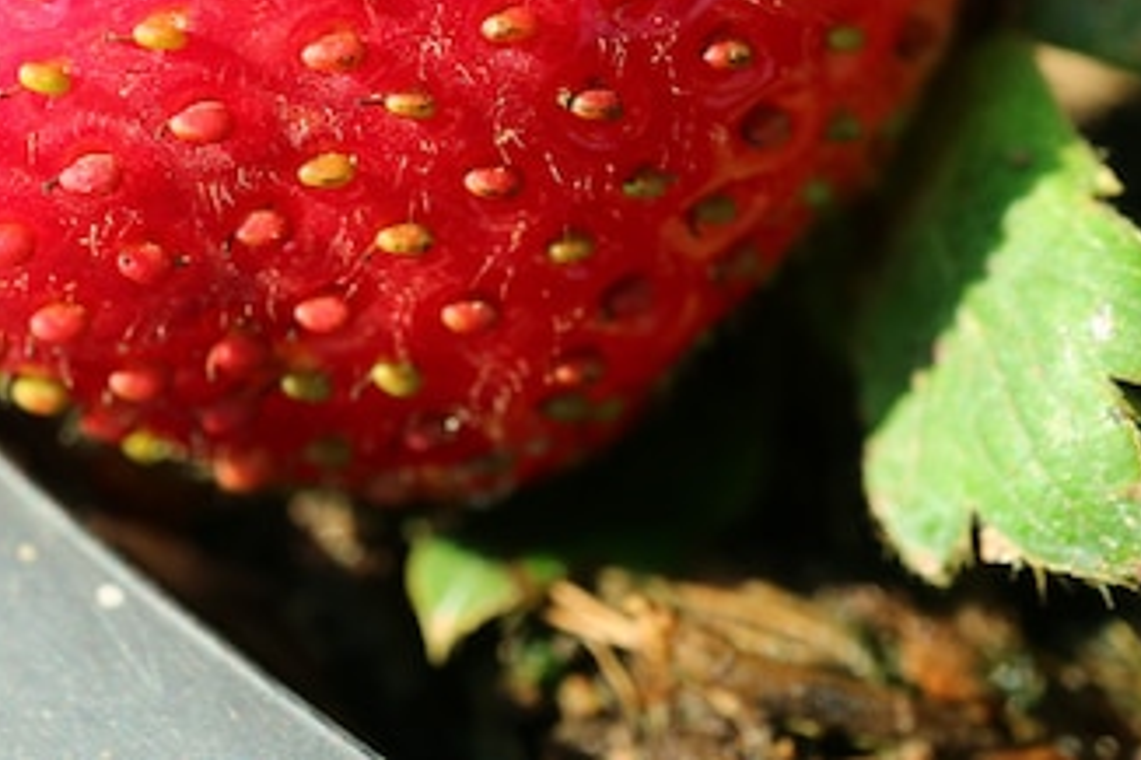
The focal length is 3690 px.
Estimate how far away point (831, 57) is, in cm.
9.6
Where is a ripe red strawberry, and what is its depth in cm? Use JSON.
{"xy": [365, 40], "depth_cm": 9.0}
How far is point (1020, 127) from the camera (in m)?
0.097
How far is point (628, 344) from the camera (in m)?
0.097
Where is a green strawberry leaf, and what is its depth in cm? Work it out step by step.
Location: (1020, 348)
Opposite edges: (1006, 40), (1027, 565)
Size in the image = √((1027 - 1006)² + (565 - 40)²) = 525 px
Real size ≈ 1.3 cm
Distance from the camera = focal length · real size / size in the image = 3690 · 1.3 / 525 = 9.1 cm
